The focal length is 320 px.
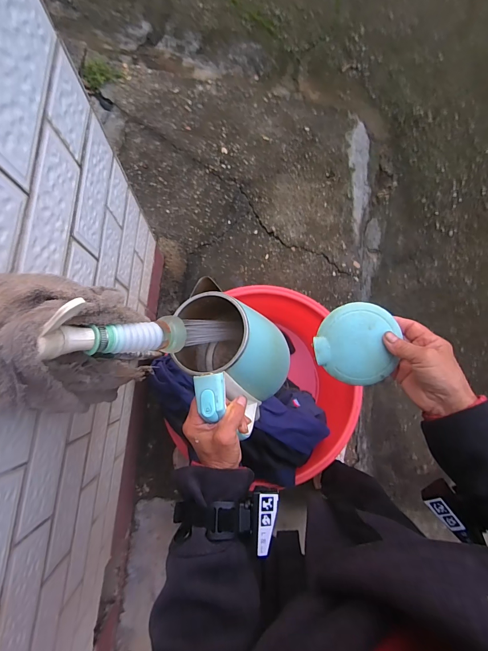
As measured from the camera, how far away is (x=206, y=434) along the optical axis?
1.192 feet

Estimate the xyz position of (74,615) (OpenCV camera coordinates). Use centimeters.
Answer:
(-33.7, 57.8, 64.1)

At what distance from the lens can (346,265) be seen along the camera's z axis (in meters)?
1.21

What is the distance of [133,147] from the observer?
122.8cm

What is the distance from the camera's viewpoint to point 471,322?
1.29 metres

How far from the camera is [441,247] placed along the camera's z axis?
1.33 m

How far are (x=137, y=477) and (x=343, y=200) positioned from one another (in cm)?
124.7

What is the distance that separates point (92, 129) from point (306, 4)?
63.78 inches

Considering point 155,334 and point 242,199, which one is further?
point 242,199

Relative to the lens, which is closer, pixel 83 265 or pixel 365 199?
pixel 83 265

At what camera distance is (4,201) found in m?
0.31

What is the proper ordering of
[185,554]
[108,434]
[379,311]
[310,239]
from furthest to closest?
[310,239] > [108,434] > [379,311] > [185,554]

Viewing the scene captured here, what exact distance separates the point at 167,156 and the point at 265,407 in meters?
1.00

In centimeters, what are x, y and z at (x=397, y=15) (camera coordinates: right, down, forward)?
(70.1, -141.5, 146.8)

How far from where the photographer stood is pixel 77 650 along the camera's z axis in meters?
0.68

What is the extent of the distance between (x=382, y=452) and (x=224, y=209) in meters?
1.12

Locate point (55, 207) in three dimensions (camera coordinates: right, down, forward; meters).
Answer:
(-0.236, -0.148, 0.403)

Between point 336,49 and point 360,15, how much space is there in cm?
24.4

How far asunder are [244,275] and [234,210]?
0.25 m

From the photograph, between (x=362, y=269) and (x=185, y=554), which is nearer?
(x=185, y=554)

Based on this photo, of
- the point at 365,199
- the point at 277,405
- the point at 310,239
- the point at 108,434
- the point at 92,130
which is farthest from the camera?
the point at 365,199

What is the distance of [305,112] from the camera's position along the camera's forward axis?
1.33 m

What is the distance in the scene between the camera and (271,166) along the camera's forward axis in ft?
4.12
